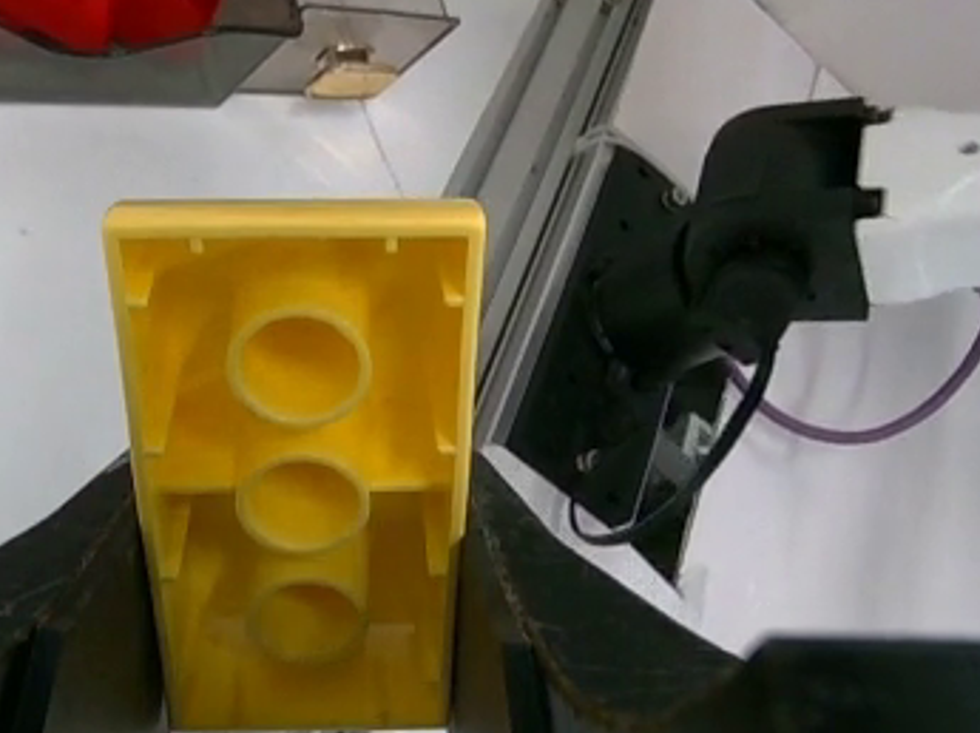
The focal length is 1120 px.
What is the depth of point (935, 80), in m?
0.711
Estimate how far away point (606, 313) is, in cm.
52.2
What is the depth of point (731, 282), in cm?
44.2
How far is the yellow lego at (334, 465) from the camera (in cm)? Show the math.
True size ≈ 3.4 cm
Edge pixels: (134, 465), (467, 465)
Apparent size = 467 − 134 = 333 px
Distance = focal length × true size / apparent size = 1120 × 3.4 / 333 = 11.4 cm
